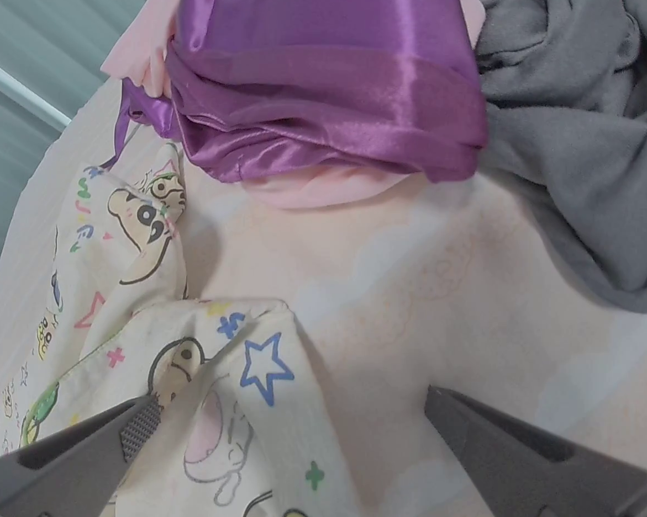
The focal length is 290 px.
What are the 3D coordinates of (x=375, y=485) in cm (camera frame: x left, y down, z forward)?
(-1.7, 6.7, 7.1)

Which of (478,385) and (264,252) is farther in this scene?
(264,252)

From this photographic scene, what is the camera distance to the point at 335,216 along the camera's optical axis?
0.114 meters

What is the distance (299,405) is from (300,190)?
0.077 metres

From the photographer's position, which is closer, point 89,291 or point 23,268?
point 89,291

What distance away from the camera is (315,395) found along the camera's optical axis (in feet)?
0.275

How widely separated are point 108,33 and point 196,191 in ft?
4.374

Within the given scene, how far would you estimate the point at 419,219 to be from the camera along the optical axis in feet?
0.326

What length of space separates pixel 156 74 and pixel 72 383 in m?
0.195

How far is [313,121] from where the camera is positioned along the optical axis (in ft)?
0.249

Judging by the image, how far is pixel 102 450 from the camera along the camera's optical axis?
5.0 cm

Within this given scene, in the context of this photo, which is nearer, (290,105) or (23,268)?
(290,105)

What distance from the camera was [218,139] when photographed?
0.369 feet

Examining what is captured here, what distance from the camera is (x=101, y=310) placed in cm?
9.8

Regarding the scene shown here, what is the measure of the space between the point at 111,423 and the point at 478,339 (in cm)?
10.5

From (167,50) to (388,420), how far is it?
20.9cm

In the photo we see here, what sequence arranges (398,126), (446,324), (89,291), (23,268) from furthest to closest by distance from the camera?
(23,268) → (89,291) → (446,324) → (398,126)

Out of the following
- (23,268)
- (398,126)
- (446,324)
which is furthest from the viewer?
(23,268)

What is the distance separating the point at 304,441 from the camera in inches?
3.04

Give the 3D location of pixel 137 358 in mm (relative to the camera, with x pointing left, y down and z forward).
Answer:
(65, 36, 86)

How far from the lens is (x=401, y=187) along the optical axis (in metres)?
0.106

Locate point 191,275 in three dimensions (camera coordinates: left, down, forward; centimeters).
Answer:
(6.7, 0.9, 13.6)

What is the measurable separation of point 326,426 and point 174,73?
0.173m
